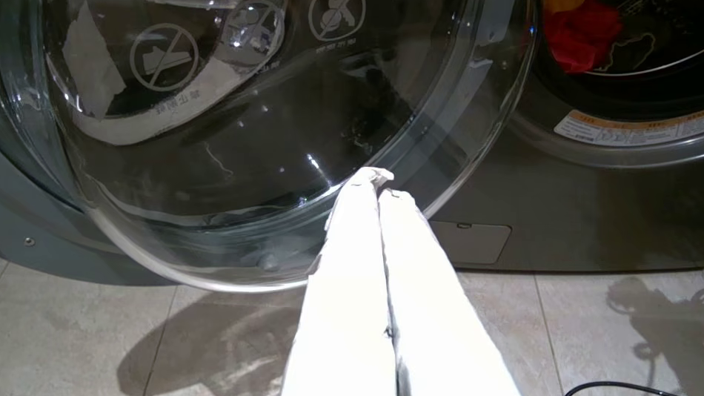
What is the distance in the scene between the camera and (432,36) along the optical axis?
44.6cm

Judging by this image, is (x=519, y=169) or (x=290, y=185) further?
(x=519, y=169)

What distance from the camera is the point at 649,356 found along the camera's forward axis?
80.6 cm

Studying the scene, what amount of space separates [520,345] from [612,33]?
1.679ft

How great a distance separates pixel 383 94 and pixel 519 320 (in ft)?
1.795

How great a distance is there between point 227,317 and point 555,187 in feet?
1.853

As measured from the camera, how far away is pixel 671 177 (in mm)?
724

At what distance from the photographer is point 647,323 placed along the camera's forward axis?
84.7 centimetres

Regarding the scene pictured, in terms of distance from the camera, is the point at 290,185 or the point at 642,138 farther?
the point at 642,138

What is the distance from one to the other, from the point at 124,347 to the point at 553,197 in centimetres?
72.4

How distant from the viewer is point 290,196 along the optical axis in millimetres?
479

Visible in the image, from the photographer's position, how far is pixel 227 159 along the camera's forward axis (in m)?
0.435

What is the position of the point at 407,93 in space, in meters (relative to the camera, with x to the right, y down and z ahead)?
(0.053, -0.100, 0.472)

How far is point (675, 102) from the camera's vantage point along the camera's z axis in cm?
68.1

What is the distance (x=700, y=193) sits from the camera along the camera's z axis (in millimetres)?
752

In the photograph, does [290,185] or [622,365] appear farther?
[622,365]

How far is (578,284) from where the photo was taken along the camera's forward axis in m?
0.896

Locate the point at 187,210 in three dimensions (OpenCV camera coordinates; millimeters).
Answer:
(-148, 11, 432)

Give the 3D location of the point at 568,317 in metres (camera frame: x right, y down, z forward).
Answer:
(0.375, 0.207, 0.847)

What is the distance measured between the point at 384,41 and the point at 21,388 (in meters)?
0.757

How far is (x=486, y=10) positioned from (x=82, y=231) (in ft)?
1.304
